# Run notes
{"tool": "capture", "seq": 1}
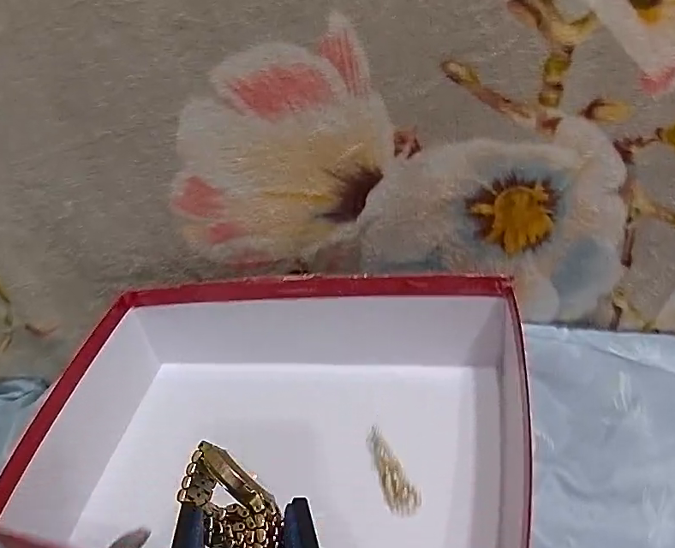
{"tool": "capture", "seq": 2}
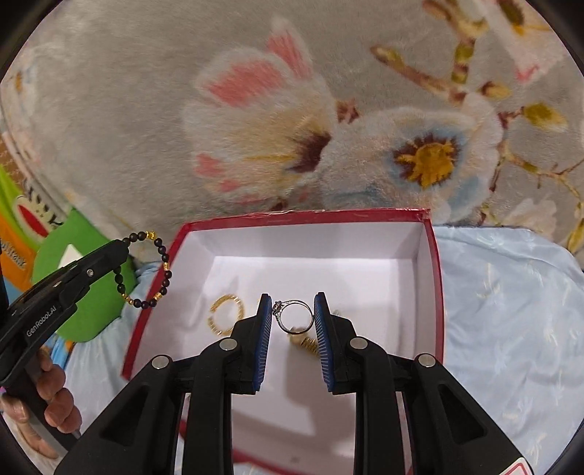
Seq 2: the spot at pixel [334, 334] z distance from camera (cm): 8.7
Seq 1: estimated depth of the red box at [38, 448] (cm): 32.0
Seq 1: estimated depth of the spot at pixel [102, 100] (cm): 35.0
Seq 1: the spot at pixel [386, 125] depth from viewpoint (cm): 35.4
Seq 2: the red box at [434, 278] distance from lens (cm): 16.2
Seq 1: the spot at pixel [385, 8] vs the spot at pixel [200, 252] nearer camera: spot at pixel [385, 8]
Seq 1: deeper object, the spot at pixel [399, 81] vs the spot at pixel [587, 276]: spot at pixel [587, 276]
